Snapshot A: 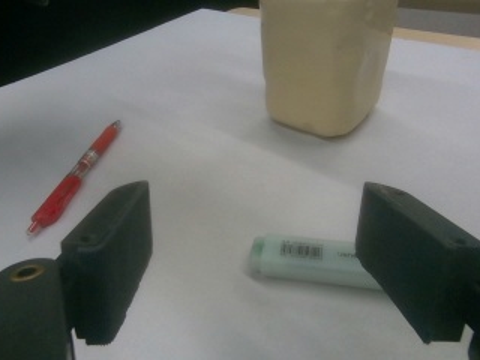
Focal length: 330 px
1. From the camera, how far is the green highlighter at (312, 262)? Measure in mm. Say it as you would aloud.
One hundred seventy-seven millimetres.
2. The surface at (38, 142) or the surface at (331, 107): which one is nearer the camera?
The surface at (331, 107).
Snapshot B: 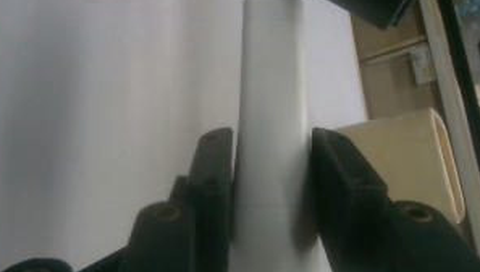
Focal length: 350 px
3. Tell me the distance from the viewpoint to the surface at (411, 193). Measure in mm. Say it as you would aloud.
Two hundred forty-two millimetres.
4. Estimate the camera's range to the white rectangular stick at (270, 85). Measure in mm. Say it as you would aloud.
Eighty-six millimetres.
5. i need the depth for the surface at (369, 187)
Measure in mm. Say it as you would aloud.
Sixty-three millimetres.
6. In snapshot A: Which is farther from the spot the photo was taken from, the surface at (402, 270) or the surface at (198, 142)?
The surface at (198, 142).
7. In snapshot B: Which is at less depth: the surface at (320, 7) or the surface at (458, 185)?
The surface at (458, 185).
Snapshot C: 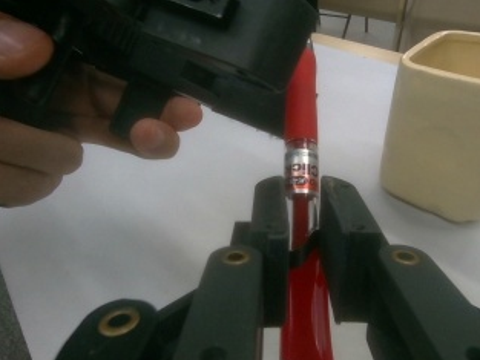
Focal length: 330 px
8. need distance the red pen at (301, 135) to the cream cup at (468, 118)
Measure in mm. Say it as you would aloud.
One hundred forty-nine millimetres.
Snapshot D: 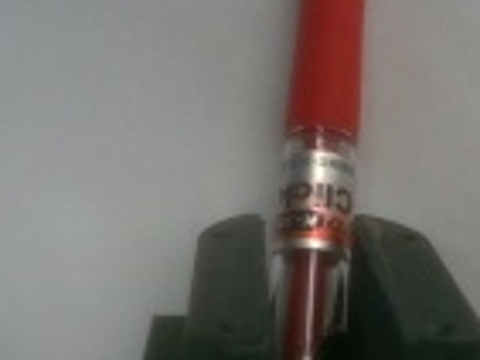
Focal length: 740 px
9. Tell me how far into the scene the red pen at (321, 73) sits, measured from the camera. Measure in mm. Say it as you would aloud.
One hundred one millimetres.
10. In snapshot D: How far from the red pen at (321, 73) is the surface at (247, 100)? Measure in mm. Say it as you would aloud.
Twenty-seven millimetres.
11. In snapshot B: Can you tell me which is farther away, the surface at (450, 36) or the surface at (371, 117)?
The surface at (371, 117).
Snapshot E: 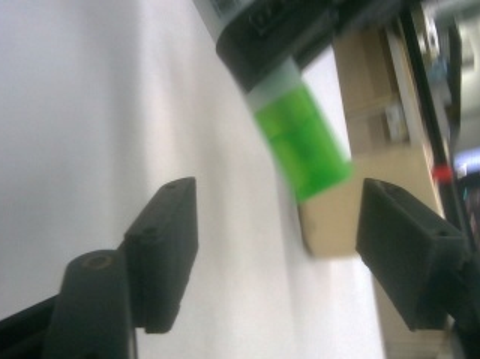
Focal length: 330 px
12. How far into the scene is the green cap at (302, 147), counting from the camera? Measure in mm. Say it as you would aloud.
One hundred twenty-two millimetres.
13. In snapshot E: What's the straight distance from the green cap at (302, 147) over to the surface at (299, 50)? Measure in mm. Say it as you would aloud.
Thirty-six millimetres.
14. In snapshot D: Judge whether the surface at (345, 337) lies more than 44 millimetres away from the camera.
Yes.
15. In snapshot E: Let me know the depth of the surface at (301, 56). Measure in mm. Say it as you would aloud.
One hundred twenty-six millimetres.
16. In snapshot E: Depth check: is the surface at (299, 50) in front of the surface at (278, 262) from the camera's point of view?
Yes.
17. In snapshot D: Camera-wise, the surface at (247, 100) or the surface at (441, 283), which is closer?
The surface at (441, 283).
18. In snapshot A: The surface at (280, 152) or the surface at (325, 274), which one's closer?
The surface at (325, 274).
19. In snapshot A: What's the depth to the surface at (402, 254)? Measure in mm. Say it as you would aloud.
Seventy-nine millimetres.
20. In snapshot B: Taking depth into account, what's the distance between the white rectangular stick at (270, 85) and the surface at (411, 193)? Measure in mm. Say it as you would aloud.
One hundred ninety-eight millimetres.
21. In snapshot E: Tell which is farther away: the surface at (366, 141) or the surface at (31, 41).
The surface at (366, 141).
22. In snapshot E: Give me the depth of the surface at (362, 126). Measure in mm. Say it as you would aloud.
One thousand six hundred seventeen millimetres.
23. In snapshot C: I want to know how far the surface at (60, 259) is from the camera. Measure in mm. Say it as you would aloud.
Two hundred sixty-two millimetres.
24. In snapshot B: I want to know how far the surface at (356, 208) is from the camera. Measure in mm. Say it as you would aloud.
Sixty-four millimetres.
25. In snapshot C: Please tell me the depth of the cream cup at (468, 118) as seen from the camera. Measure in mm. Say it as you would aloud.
One hundred eighty-three millimetres.
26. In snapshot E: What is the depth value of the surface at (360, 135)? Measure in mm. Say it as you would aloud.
One thousand six hundred sixteen millimetres.
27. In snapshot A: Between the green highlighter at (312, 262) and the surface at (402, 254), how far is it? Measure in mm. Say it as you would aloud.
One hundred one millimetres.
